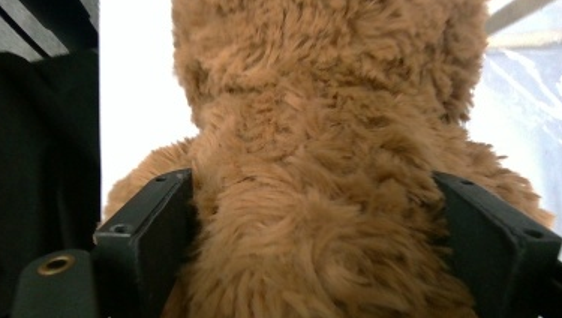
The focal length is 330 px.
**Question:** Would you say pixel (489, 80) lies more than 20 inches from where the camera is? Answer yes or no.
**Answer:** no

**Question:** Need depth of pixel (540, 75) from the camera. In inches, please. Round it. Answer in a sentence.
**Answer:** The distance from the camera to pixel (540, 75) is 8 inches.

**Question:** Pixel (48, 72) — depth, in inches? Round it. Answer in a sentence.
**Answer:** From where the picture was taken, pixel (48, 72) is about 12 inches away.

